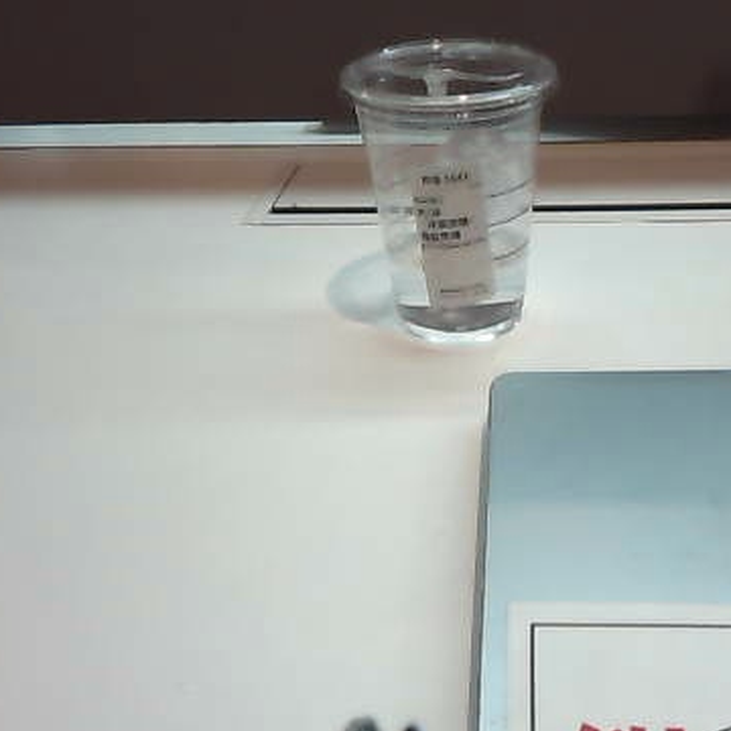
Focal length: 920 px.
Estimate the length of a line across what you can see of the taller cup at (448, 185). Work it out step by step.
Actual span ≈ 13.9 cm
Edge pixels: (448, 39), (448, 342)
Span in the image = 342 − 39 = 303 px
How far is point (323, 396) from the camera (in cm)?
41.1
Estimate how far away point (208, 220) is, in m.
0.59
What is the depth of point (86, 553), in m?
0.33
